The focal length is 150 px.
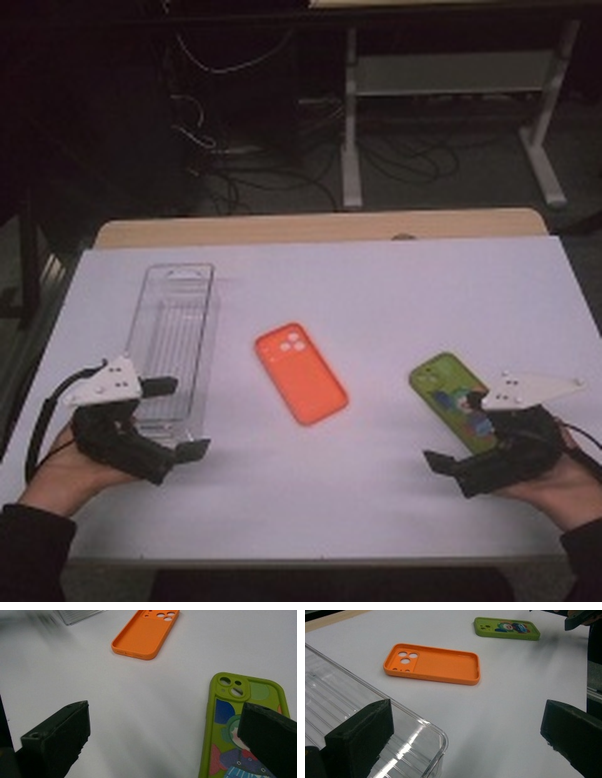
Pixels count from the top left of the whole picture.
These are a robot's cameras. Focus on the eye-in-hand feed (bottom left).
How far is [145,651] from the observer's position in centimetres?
22.9

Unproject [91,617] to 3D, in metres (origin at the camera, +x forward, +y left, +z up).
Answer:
(0.310, 0.116, 0.159)

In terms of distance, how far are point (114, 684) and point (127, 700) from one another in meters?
0.033

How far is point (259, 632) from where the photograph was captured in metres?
0.231

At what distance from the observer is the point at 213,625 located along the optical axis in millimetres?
253

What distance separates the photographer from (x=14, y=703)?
197 millimetres

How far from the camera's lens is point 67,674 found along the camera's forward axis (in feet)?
0.717

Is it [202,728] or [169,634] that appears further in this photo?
[169,634]

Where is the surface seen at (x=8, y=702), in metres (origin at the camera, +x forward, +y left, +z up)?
(0.199, 0.184, -0.011)

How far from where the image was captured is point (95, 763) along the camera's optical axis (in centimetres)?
14.4

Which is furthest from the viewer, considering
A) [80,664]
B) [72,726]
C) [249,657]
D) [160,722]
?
[80,664]

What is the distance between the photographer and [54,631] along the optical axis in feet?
0.960

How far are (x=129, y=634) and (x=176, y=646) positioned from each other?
8.4 cm

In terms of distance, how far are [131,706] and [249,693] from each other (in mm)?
130

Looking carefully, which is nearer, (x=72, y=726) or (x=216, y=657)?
(x=72, y=726)

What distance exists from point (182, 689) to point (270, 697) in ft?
0.300

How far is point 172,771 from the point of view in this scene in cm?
13.4

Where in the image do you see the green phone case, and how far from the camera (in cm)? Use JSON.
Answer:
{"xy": [224, 742], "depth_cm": 13.7}
